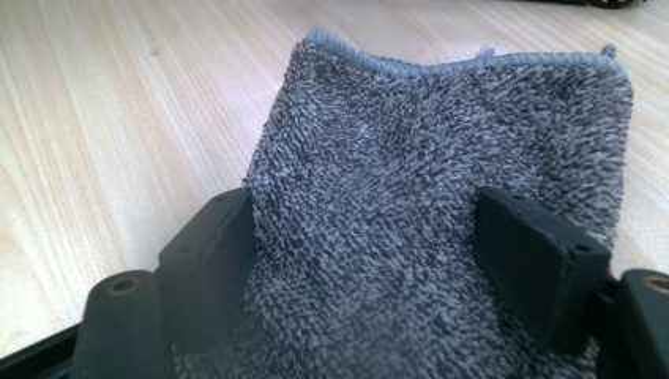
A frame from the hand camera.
Now find how far pixel (338, 111) is from pixel (668, 245). (Unit: centimetres)
approximately 11.5cm
How far away from the viewer does the grey cloth located at (441, 182) sit, in centimetres?
approximately 8.9cm
Find the distance between pixel (526, 183) and the camera. (Unit: centimetres)
approximately 8.7cm
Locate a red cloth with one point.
can't see any red cloth
